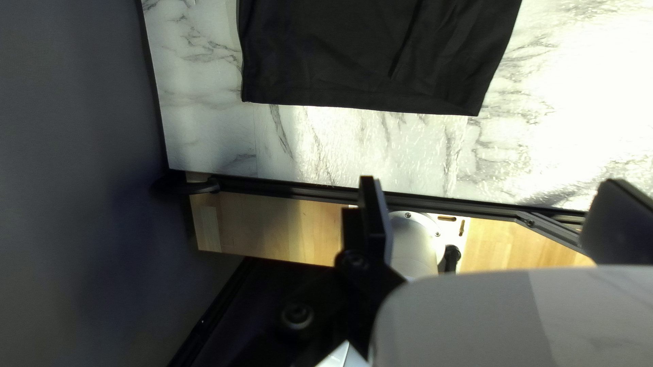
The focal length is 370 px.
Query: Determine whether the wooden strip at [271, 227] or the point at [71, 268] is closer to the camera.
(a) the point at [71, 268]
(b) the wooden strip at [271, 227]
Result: a
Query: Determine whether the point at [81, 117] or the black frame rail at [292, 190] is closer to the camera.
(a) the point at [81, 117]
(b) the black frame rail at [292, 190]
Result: a
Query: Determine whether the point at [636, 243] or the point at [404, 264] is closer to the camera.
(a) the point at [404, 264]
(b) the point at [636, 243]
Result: b
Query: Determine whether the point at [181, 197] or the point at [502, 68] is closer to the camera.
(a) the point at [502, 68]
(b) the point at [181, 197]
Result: a
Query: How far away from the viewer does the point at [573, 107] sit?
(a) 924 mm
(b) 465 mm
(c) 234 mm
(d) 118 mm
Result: b
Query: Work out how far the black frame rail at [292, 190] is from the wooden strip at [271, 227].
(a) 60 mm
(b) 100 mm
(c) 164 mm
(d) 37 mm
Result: b
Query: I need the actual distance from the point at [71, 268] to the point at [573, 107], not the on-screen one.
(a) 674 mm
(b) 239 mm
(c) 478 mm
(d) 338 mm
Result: a
